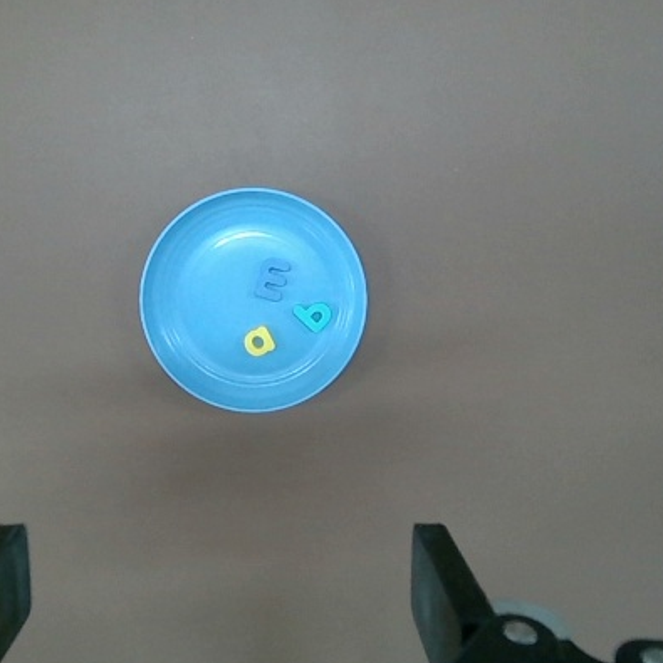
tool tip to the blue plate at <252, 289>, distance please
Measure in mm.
~425 mm
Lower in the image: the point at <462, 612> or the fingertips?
the point at <462, 612>
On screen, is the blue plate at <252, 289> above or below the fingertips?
above
